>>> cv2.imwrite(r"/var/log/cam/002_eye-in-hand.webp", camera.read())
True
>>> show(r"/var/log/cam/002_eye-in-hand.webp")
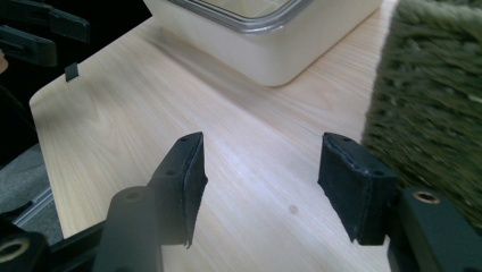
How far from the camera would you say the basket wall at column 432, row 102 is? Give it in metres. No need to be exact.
0.10 m
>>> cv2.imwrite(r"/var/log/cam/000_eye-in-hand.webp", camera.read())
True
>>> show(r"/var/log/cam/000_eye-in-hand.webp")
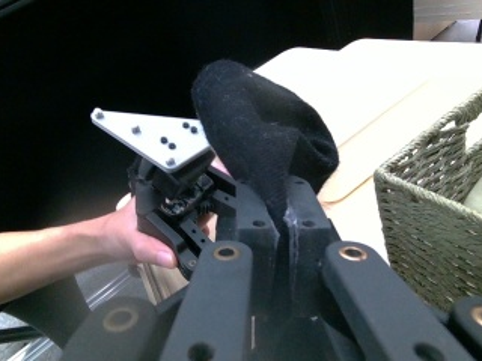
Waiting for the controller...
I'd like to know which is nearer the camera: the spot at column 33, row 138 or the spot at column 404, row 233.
The spot at column 404, row 233
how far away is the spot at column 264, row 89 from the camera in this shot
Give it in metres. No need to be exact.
0.11 m
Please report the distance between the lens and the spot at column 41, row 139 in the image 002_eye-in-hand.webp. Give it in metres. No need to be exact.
0.30 m
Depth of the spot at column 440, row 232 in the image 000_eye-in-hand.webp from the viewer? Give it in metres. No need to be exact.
0.19 m
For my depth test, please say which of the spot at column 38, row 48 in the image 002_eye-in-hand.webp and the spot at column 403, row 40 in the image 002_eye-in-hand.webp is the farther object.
The spot at column 38, row 48 in the image 002_eye-in-hand.webp
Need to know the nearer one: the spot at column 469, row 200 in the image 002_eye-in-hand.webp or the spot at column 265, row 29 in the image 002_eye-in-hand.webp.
The spot at column 469, row 200 in the image 002_eye-in-hand.webp
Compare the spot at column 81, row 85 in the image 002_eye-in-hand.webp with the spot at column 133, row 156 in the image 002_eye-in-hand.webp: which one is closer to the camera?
The spot at column 133, row 156 in the image 002_eye-in-hand.webp
